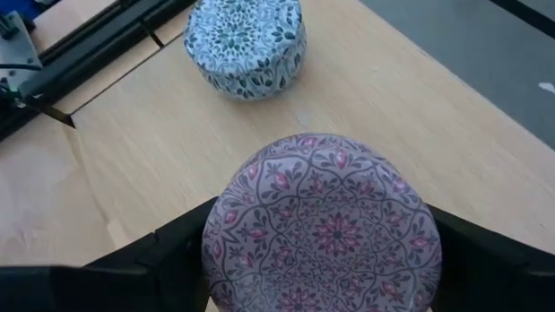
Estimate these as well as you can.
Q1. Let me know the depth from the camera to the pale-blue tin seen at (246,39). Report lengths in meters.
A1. 0.133 metres

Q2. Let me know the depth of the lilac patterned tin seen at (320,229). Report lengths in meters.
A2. 0.073 metres

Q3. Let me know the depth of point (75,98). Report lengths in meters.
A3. 0.399 metres

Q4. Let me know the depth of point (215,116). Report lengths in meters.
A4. 0.169 metres

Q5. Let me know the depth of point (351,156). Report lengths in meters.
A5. 0.071 metres

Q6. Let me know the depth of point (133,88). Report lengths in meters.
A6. 0.190 metres

